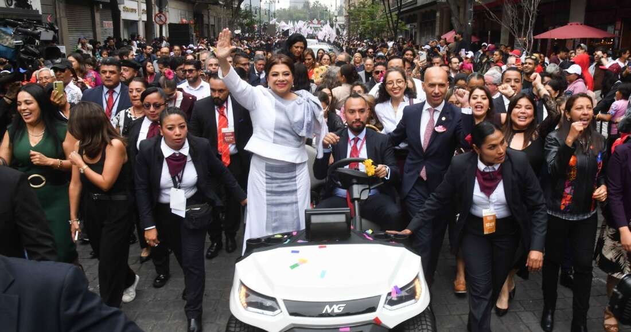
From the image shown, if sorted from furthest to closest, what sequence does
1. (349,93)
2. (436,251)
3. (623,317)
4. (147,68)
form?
(147,68) → (349,93) → (436,251) → (623,317)

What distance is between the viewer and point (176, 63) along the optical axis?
32.2 feet

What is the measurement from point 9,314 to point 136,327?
0.37 metres

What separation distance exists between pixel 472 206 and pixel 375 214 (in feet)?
3.33

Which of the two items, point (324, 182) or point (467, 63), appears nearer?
point (324, 182)

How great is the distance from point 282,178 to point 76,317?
8.73 feet

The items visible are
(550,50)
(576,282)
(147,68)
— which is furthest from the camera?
(550,50)

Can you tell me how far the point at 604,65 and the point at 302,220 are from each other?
1124 centimetres

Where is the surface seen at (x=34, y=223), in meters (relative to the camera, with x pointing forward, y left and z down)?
(2.64, 1.43, 0.29)

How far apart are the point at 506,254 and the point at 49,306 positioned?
3250 mm

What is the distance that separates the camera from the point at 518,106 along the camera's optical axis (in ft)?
14.6

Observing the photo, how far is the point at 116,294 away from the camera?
14.6 ft

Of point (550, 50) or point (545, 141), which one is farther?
point (550, 50)

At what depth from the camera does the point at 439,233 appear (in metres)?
4.79

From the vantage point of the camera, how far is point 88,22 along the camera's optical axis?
30.5 meters

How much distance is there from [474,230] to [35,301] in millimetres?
3116

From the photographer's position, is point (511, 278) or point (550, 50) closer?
point (511, 278)

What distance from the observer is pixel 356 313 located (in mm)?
2822

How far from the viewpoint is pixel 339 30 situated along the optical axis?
74.1 m

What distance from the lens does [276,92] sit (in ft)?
13.5

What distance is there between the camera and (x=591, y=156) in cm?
402

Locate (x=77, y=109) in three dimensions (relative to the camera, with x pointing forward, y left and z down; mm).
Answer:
(4129, 1888, -449)

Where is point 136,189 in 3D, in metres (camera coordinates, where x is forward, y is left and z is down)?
(4.27, 1.47, 0.19)
